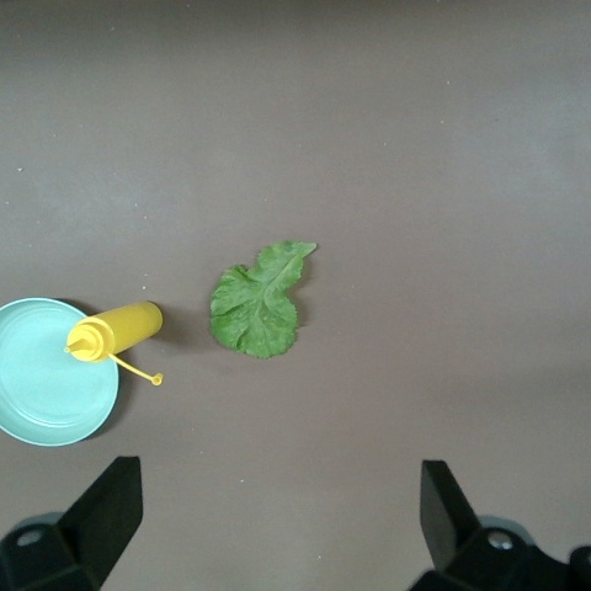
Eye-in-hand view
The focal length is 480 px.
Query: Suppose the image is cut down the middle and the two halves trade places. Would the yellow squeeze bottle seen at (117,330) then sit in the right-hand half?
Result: yes
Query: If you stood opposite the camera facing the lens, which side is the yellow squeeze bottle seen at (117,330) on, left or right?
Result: right
